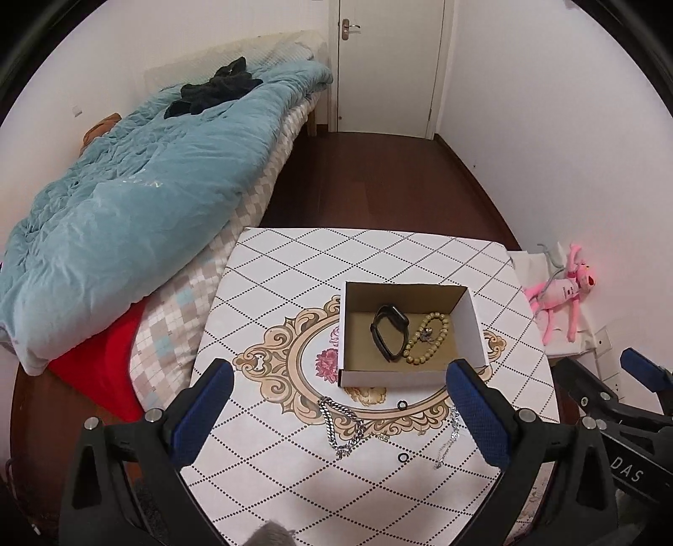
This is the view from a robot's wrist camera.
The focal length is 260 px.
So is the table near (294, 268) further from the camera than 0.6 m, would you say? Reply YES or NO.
NO
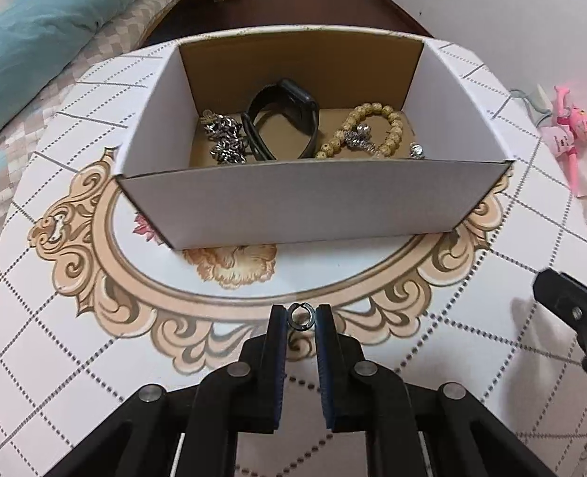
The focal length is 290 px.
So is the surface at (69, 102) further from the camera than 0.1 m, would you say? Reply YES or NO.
YES
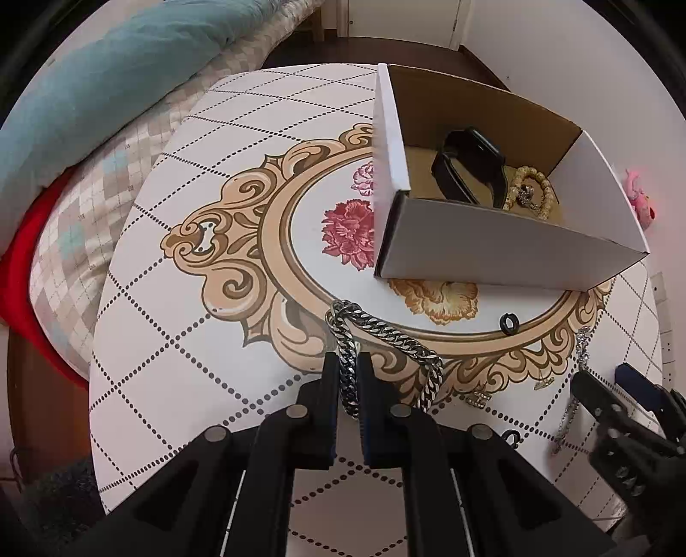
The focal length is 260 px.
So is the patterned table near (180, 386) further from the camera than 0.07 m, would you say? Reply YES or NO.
YES
